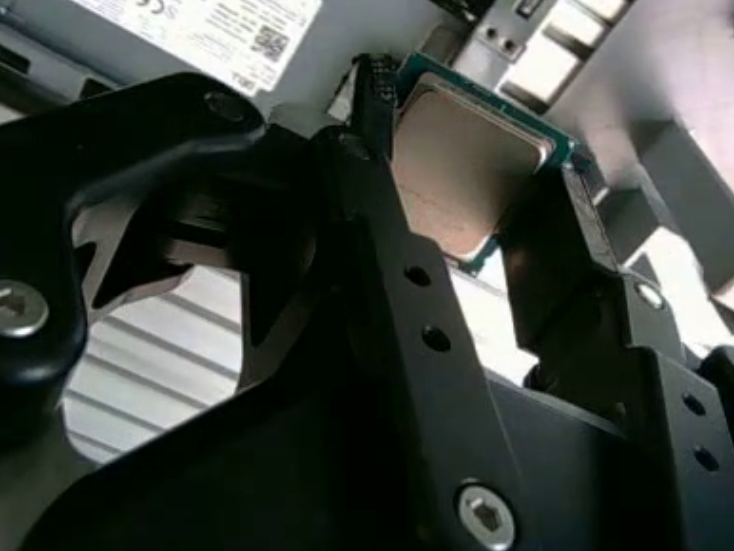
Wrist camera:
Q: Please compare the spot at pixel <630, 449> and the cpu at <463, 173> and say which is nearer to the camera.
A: It's the spot at pixel <630, 449>.
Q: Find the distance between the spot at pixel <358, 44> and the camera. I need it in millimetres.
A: Roughly 245mm.
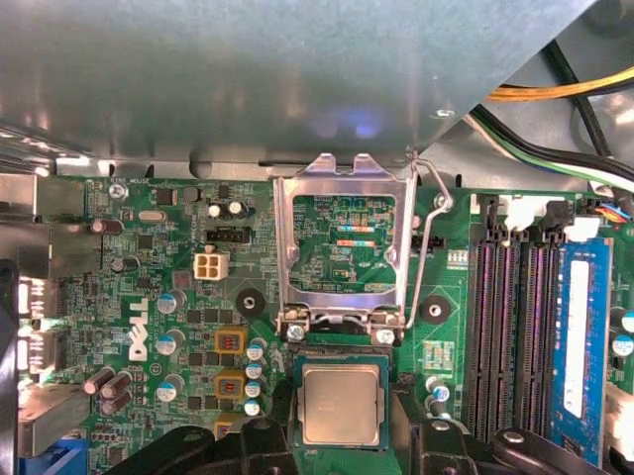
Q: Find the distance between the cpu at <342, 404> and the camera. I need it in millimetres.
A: Roughly 151mm.
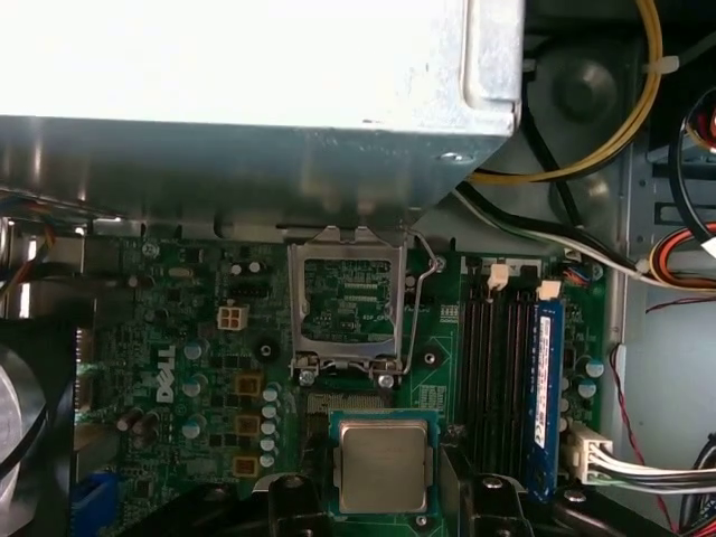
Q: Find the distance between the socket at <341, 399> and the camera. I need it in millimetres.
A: Roughly 201mm.
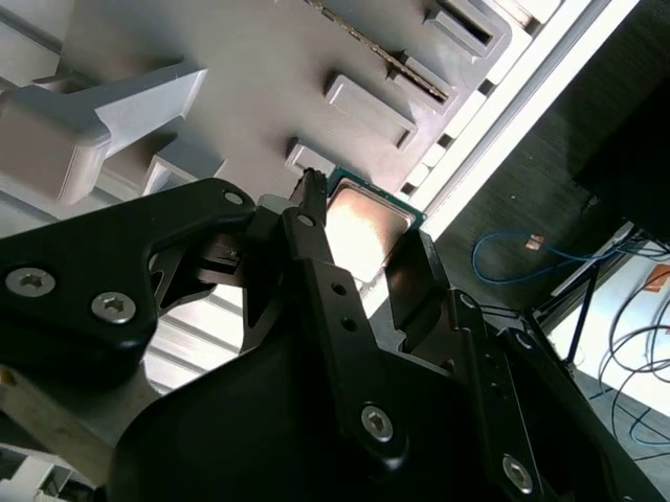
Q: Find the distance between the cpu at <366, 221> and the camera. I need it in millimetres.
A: Roughly 148mm.
